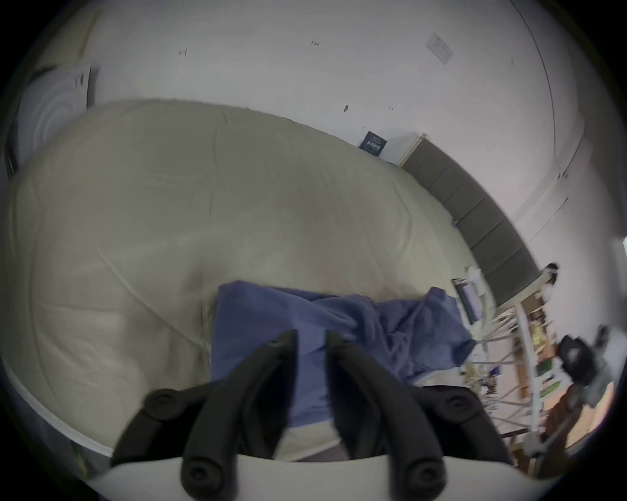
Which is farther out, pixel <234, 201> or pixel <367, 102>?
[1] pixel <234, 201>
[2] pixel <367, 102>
[2]
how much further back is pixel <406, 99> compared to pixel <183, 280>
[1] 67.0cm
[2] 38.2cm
[1]
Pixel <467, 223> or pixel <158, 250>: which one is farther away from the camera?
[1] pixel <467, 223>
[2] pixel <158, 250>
[1]
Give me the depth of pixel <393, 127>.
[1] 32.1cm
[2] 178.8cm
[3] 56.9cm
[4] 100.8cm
[4]
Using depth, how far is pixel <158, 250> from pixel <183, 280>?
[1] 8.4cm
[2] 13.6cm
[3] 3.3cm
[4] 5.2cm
[4]
